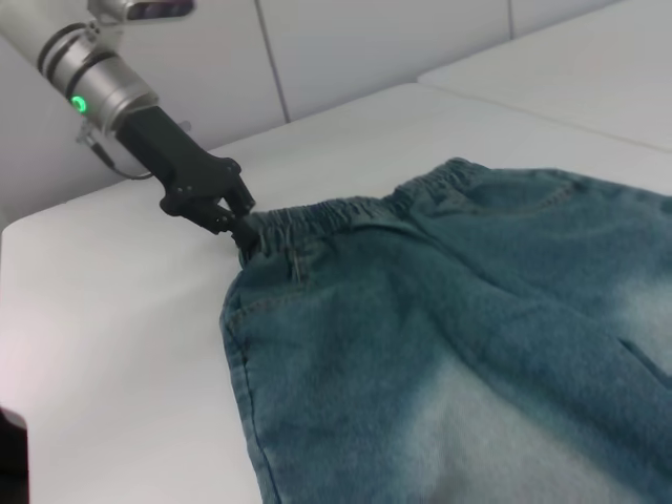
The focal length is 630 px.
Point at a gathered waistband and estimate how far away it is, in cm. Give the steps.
Pixel: (326, 222)
Edge pixels: (260, 235), (484, 172)
Size in the image = sqrt((484 - 260)^2 + (235 - 172)^2) = 233 px
True size ≈ 21.1 cm
Depth = focal length * true size / size in the image = 630 * 21.1 / 233 = 57.1 cm
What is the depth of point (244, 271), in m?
0.540
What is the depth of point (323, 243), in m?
0.543
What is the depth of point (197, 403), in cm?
42.0
